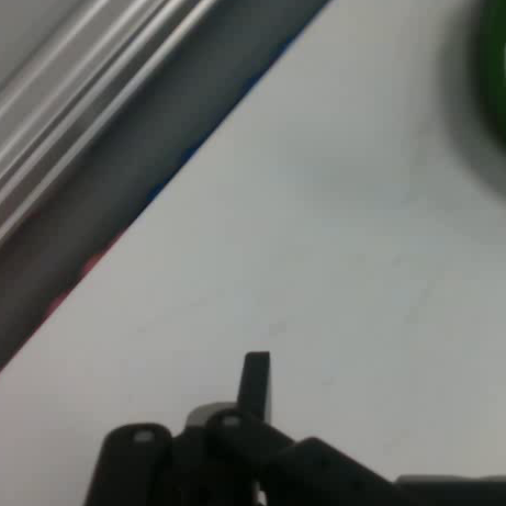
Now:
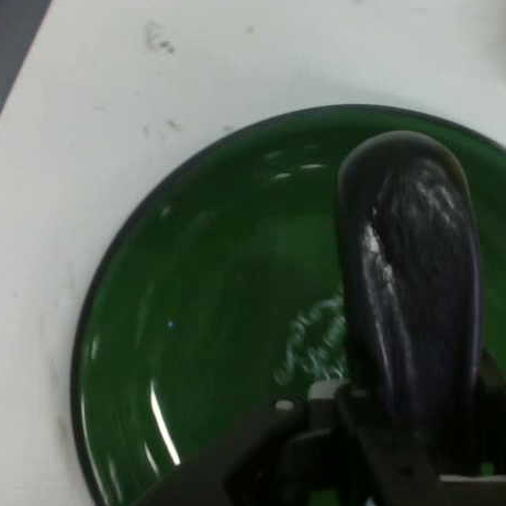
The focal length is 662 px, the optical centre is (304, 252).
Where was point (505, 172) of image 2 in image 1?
out of view
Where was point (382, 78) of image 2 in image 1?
out of view
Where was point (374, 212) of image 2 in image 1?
out of view
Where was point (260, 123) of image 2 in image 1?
out of view
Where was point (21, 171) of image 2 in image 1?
out of view
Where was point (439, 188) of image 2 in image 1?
out of view
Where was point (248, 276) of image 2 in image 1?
out of view
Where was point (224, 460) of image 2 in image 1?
on the gripper
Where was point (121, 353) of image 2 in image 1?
out of view
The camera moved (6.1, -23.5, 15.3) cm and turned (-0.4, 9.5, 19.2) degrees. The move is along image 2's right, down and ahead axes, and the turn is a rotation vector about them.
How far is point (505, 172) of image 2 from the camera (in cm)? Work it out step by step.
Same point in image 1: out of view, so can't triangulate
Estimated depth ≈ 28.0 cm
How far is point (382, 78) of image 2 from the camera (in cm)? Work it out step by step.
Same point in image 1: out of view, so can't triangulate
Estimated depth ≈ 31.4 cm
